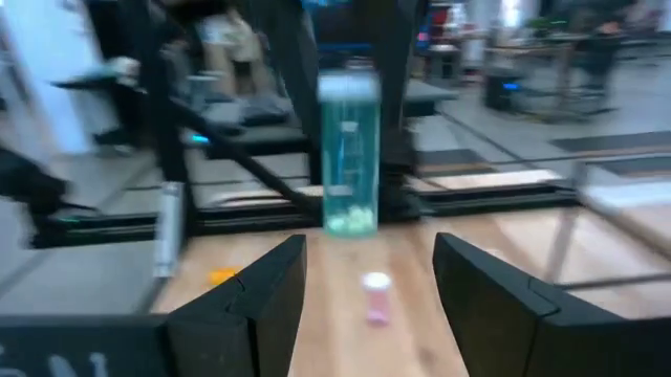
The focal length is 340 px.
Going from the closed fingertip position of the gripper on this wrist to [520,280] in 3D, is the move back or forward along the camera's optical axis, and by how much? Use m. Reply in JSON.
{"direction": "back", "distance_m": 0.037}

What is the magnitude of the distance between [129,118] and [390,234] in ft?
12.668

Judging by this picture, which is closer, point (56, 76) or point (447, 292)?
point (447, 292)

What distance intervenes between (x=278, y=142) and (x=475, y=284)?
1.010 meters

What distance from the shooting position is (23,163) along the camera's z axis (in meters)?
0.550

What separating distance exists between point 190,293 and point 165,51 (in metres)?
0.351

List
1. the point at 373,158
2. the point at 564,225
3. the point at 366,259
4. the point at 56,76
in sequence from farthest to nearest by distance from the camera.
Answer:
the point at 56,76
the point at 564,225
the point at 366,259
the point at 373,158

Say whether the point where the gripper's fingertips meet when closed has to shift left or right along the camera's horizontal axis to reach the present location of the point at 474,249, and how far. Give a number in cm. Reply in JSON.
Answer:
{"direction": "right", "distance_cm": 2.6}

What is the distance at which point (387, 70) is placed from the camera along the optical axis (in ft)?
0.415

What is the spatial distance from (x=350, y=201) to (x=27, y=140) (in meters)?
4.741

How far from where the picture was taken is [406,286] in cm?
46.2

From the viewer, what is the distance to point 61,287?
1.780 metres

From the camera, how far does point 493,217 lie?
2.030 feet

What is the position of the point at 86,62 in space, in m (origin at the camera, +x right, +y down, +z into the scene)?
(-2.598, -1.305, 3.438)

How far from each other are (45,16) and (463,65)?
525.2 cm

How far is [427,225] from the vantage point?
60.2cm

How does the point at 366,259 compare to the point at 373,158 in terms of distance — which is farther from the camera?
the point at 366,259

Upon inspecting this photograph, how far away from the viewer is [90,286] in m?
1.776

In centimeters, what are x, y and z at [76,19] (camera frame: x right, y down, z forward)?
(-260.0, -167.6, 330.5)

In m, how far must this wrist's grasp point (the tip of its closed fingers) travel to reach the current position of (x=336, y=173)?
0.038

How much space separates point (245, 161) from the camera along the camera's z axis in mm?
577

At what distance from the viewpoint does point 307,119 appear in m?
0.133

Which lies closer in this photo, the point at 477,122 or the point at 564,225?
the point at 564,225

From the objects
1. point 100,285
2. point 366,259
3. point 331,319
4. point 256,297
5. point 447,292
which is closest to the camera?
point 256,297

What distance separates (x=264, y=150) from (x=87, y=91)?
3486 mm

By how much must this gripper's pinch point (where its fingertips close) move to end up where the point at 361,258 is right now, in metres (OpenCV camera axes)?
(0.021, 0.087, 0.414)

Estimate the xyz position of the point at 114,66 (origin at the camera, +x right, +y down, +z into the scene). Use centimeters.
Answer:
(-226.9, -124.1, 338.3)
